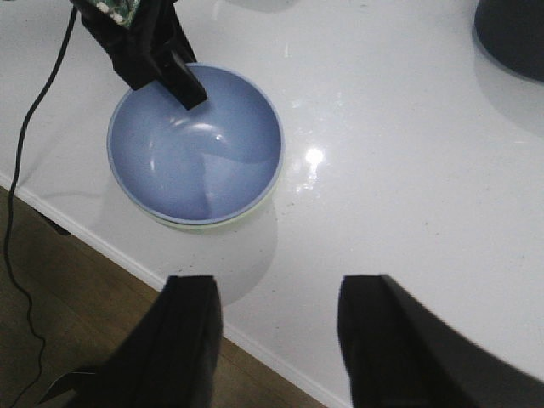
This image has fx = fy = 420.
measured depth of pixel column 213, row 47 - 47.7 cm
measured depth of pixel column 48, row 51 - 47.6 cm
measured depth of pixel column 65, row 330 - 106.3 cm
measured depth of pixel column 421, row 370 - 8.0 cm
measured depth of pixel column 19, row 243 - 117.2 cm
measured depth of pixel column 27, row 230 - 119.0 cm
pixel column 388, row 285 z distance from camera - 10.3 cm
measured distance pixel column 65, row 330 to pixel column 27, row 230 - 31.8 cm
